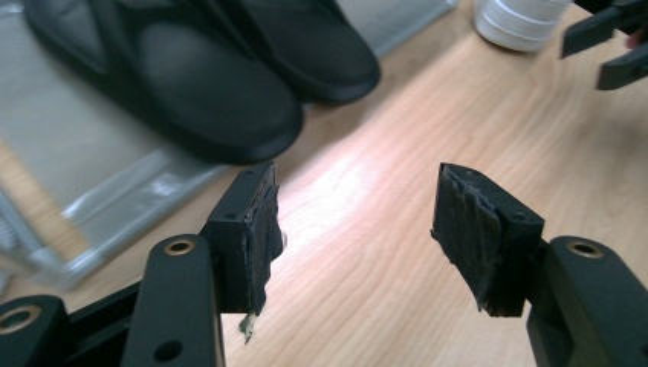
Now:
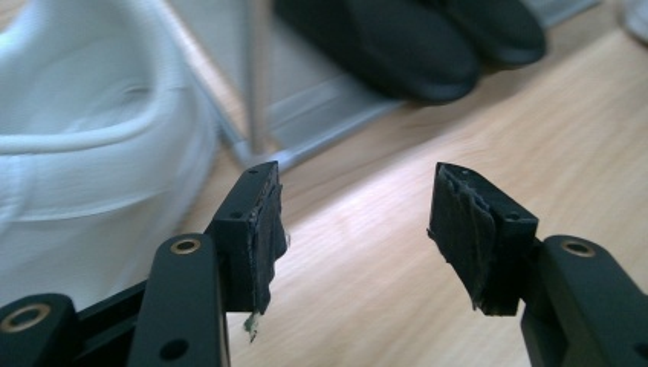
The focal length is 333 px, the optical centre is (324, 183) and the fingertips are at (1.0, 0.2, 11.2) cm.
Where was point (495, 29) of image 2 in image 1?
[324, 67]
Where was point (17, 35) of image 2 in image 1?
out of view
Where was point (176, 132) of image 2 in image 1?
out of view
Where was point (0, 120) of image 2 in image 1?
out of view
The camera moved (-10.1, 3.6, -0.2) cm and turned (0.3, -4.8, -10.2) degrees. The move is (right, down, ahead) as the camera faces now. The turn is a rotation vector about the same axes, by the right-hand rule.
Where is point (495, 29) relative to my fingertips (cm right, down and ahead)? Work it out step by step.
In image 1: (324, 67)
Lens distortion: small
Without the rotation = (324, 67) rotated by (-0.3, 4.8, 10.2) degrees = (372, 73)
Shift in x = 372 − 495 = -123 px
Pixels from centre = 372 − 324 = 48 px
Depth = (focal length × move right − pixels from centre × move ahead) / shift = (333 × (-10.1) − 48 × (-0.2)) / (-123) = (-3363.3 − (-9.6)) / (-123) = -3353.7 / (-123) = 27.3 cm
Right of the camera ≈ 14.3 cm
Down from the camera ≈ -12.7 cm
From the fingertips = (right, down, depth) − fingertips = (14.3, -12.7, 27.3) − (1.0, 0.2, 11.2) = (13.3, -12.9, 16.1) cm
Between the fingers? no
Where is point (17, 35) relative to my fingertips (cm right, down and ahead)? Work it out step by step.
In image 1: out of view, so can't triangulate
Estimated depth ≈ 13.7 cm
Right of the camera = (x − centre x) × depth / focal length = (17 − 324) × 13.7 / 333 = -12.6 cm
Down from the camera = (y − centre y) × depth / focal length = (35 − 183) × 13.7 / 333 = -6.1 cm
From the fingertips = (right, down, depth) − fingertips = (-12.6, -6.1, 13.7) − (1.0, 0.2, 11.2) = (-13.6, -6.3, 2.5) cm
Between the fingers? no
